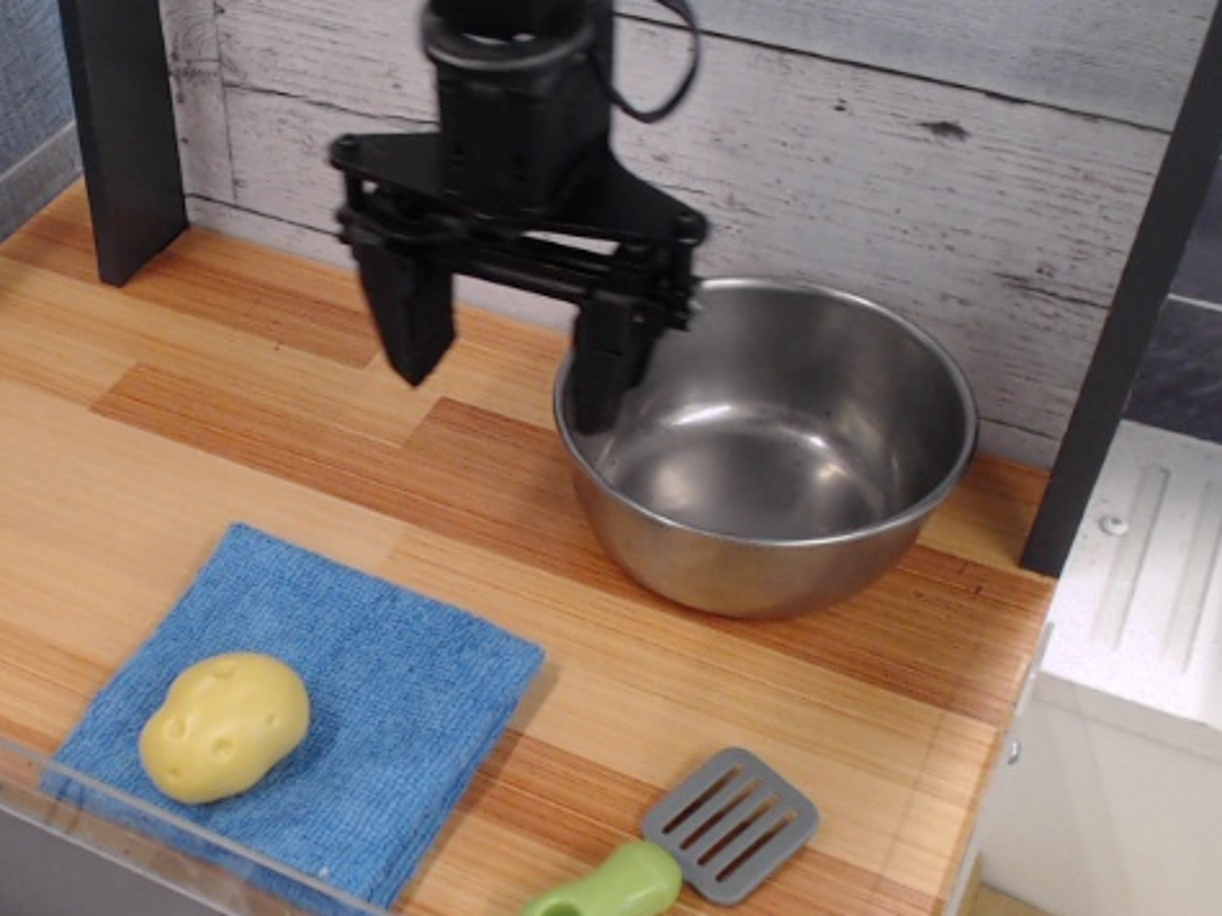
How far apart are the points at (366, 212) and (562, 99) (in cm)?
6.7
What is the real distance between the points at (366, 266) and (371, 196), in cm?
1.8
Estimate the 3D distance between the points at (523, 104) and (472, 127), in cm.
1.7
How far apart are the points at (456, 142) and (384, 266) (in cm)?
4.7
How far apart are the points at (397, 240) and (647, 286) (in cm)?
6.8
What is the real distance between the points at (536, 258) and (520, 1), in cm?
7.5
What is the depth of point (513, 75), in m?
0.349
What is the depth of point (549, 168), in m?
0.376
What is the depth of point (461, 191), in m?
0.387
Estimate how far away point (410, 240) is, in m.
0.414
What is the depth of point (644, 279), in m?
0.386
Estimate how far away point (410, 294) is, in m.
0.424
